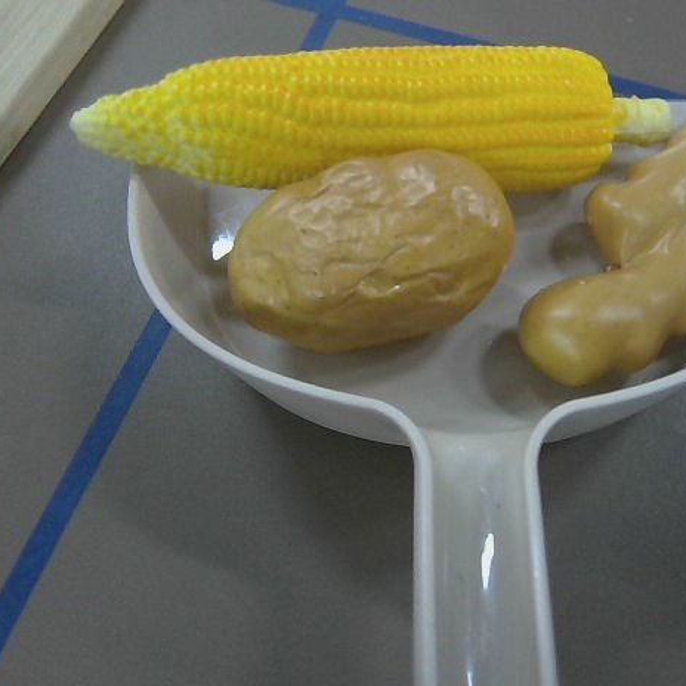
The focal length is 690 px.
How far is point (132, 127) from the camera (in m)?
0.204
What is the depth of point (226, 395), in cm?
25.4
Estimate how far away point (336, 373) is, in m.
0.234
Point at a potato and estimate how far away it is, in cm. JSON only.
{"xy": [371, 252], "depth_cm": 19.8}
